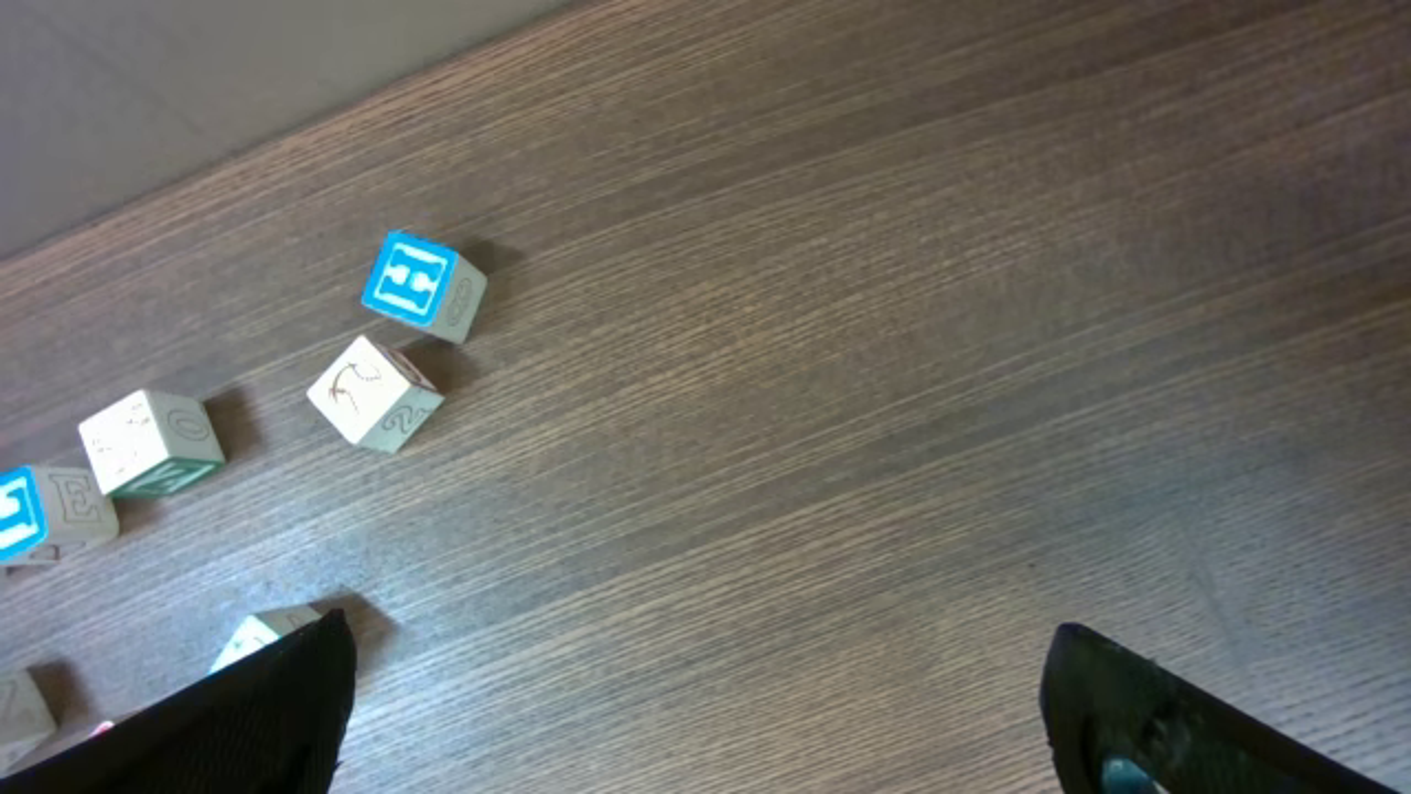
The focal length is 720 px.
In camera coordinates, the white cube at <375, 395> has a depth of 25.9 cm.
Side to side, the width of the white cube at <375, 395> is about 3.8 cm.
